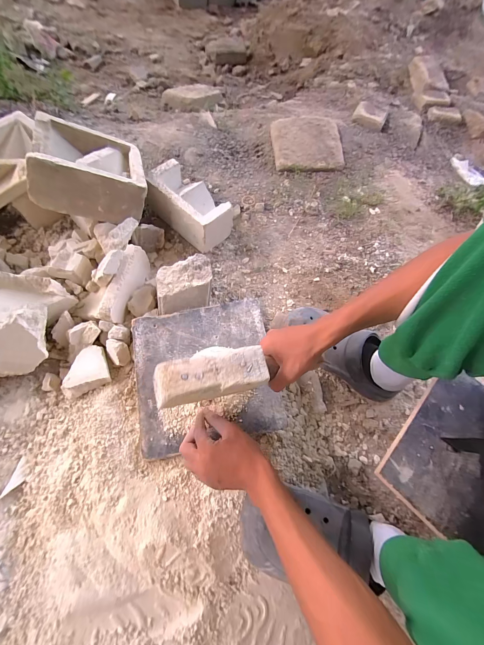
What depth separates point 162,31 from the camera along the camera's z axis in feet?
4.646

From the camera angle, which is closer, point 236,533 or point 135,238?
point 236,533

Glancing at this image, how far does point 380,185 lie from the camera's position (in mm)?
768

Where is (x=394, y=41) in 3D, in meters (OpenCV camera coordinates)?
(0.665, -1.225, 1.155)

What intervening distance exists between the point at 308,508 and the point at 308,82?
150.7cm

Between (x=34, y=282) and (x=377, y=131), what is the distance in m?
1.034

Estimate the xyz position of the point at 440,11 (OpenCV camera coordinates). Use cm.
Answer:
(90.2, -141.2, 120.3)

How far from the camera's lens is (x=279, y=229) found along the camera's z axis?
709 millimetres

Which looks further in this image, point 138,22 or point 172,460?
point 138,22

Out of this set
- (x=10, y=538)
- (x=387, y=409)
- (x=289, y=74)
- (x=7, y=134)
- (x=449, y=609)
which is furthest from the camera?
(x=289, y=74)

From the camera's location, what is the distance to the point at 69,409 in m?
0.459

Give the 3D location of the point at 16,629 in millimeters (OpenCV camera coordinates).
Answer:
(-296, 404, 348)

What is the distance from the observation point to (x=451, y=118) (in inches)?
36.51

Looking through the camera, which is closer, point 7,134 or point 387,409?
point 387,409

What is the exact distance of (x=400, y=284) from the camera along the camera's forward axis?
348 millimetres

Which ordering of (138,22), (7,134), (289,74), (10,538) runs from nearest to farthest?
1. (10,538)
2. (7,134)
3. (289,74)
4. (138,22)

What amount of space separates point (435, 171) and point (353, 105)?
1.272ft

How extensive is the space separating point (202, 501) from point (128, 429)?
164 millimetres

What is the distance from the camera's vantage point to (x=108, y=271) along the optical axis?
0.492 meters

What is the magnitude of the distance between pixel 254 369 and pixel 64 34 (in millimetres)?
1933

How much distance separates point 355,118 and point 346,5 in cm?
84.1

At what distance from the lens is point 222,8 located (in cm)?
165.2

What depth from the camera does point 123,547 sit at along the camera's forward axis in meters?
0.354
